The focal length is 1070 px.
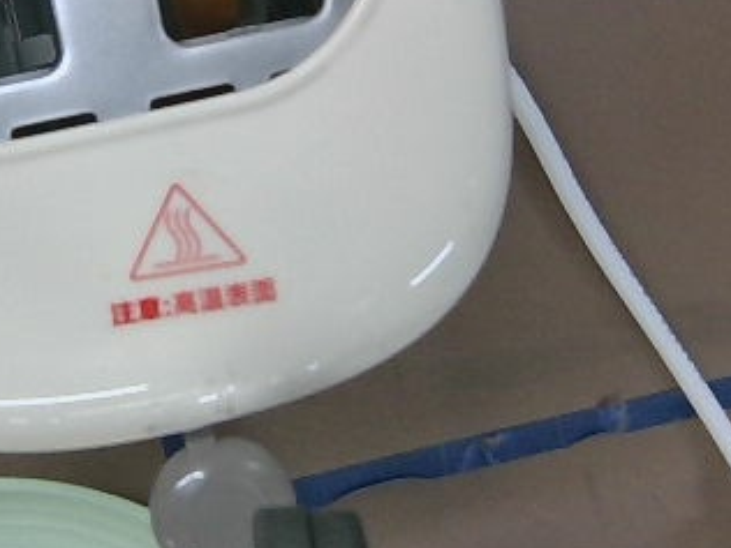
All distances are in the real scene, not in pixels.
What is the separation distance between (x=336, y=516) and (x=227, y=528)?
0.093ft

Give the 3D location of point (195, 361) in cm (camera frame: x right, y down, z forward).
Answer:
(-2.6, 1.3, 16.3)

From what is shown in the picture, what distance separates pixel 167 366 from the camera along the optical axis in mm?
163

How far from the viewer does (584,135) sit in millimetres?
333

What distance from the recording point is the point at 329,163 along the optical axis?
164 mm

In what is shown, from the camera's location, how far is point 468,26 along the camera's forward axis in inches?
6.62

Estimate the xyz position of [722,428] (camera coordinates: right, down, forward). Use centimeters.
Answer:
(10.6, 4.6, 34.1)

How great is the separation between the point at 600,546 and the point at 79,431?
0.718 feet

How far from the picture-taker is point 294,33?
0.166 meters

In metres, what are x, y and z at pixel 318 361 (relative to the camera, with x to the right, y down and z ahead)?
(-0.007, 0.014, 0.168)

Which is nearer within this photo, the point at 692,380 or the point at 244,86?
the point at 244,86

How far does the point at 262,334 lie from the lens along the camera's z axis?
0.164 meters

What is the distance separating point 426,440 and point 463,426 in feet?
0.039

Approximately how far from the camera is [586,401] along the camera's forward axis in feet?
1.113

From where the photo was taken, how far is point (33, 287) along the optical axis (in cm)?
15.8

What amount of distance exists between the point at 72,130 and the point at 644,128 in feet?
0.724

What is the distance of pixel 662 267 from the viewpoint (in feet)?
1.116

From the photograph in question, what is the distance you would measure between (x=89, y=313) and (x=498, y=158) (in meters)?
0.069

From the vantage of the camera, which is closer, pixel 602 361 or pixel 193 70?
pixel 193 70

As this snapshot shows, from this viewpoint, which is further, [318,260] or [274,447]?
[274,447]

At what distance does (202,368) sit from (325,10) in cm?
5.9
